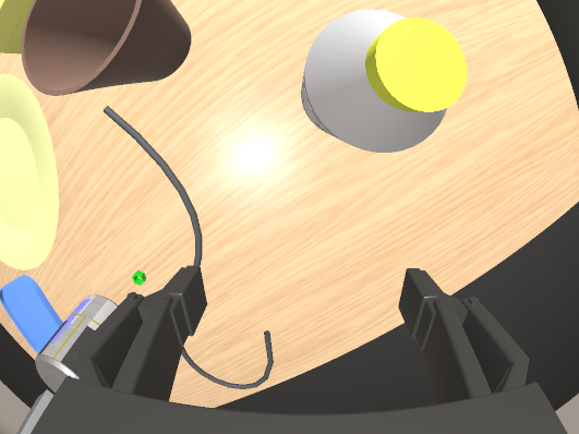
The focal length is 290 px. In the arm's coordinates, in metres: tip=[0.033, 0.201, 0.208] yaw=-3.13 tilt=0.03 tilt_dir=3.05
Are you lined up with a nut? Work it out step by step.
Nut: at (137, 279)
Spot straight below the gripper: (299, 212)
Gap right in the picture ≈ -0.166 m
Gap up in the picture ≈ -0.065 m
Picture right, in the arm's axes = (cos(yaw), sin(yaw)) = (cos(-3.13), sin(-3.13)) = (-1.000, -0.012)
Picture up, in the arm's axes = (-sin(yaw), cos(yaw)) = (0.012, -1.000)
Move = gap right × picture right + gap up × picture up = -0.166 × (-1.000, -0.012) + (-0.065) × (0.012, -1.000) = (0.165, 0.067) m
Target = tip + move = (0.033, 0.201) + (0.165, 0.067) = (0.198, 0.268) m
Distance to move = √(0.165² + 0.067²) = 0.178 m
Lined up (within 0.02 m)? 0.178 ≥ 0.02, so no
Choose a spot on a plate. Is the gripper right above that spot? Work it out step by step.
Plate: at (9, 172)
Spot straight below the gripper: (299, 212)
Gap right in the picture ≈ -0.330 m
Gap up in the picture ≈ 0.068 m
Picture right, in the arm's axes = (cos(yaw), sin(yaw)) = (cos(-3.13), sin(-3.13)) = (-1.000, -0.012)
Picture up, in the arm's axes = (-sin(yaw), cos(yaw)) = (0.012, -1.000)
Move = gap right × picture right + gap up × picture up = -0.330 × (-1.000, -0.012) + 0.068 × (0.012, -1.000) = (0.331, -0.064) m
Target = tip + move = (0.033, 0.201) + (0.331, -0.064) = (0.364, 0.137) m
Distance to move = √(0.331² + (-0.064)²) = 0.337 m
Lined up (within 0.02 m)? 0.337 ≥ 0.02, so no
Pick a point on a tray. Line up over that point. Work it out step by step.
Tray: at (29, 311)
Spot straight below the gripper: (299, 212)
Gap right in the picture ≈ -0.399 m
Gap up in the picture ≈ -0.129 m
Picture right, in the arm's axes = (cos(yaw), sin(yaw)) = (cos(-3.13), sin(-3.13)) = (-1.000, -0.012)
Picture up, in the arm's axes = (-sin(yaw), cos(yaw)) = (0.012, -1.000)
Move = gap right × picture right + gap up × picture up = -0.399 × (-1.000, -0.012) + (-0.129) × (0.012, -1.000) = (0.397, 0.134) m
Target = tip + move = (0.033, 0.201) + (0.397, 0.134) = (0.430, 0.335) m
Distance to move = √(0.397² + 0.134²) = 0.419 m
Lined up before moving (within 0.02 m)? 0.419 ≥ 0.02, so no
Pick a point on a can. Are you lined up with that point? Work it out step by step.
Can: at (70, 338)
Spot straight below the gripper: (299, 212)
Gap right in the picture ≈ -0.220 m
Gap up in the picture ≈ -0.088 m
Picture right, in the arm's axes = (cos(yaw), sin(yaw)) = (cos(-3.13), sin(-3.13)) = (-1.000, -0.012)
Picture up, in the arm's axes = (-sin(yaw), cos(yaw)) = (0.012, -1.000)
Move = gap right × picture right + gap up × picture up = -0.220 × (-1.000, -0.012) + (-0.088) × (0.012, -1.000) = (0.219, 0.091) m
Target = tip + move = (0.033, 0.201) + (0.219, 0.091) = (0.252, 0.292) m
Distance to move = √(0.219² + 0.091²) = 0.237 m
Lined up (within 0.02 m)? 0.237 ≥ 0.02, so no
